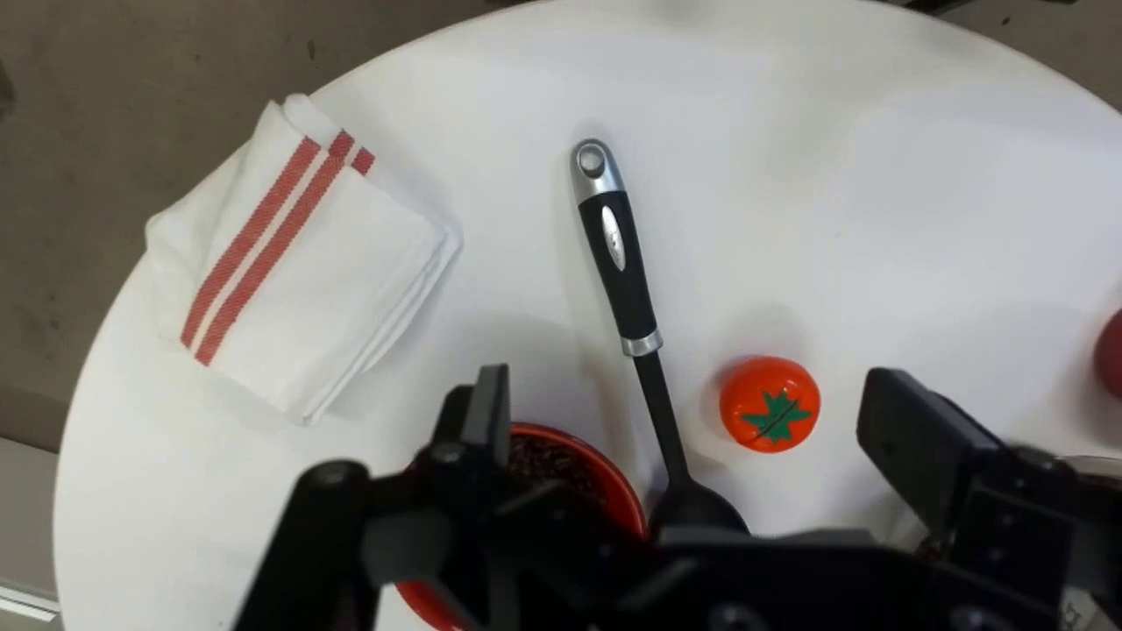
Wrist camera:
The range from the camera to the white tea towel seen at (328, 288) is 36.7 centimeters.
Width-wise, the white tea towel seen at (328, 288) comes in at 15.2 centimeters.
